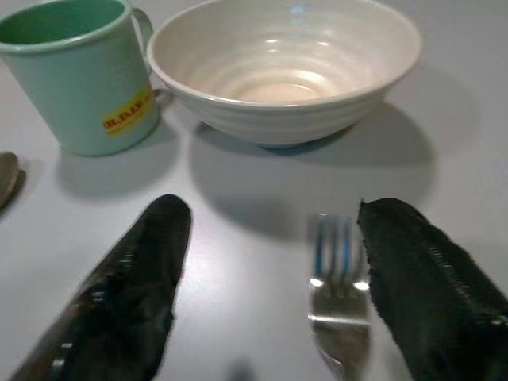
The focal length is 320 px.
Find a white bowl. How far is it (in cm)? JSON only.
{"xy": [284, 68], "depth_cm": 24.7}
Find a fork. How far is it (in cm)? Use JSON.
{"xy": [339, 305], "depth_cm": 14.5}
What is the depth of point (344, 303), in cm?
14.6
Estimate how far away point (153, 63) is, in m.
0.181
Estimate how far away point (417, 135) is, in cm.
22.1
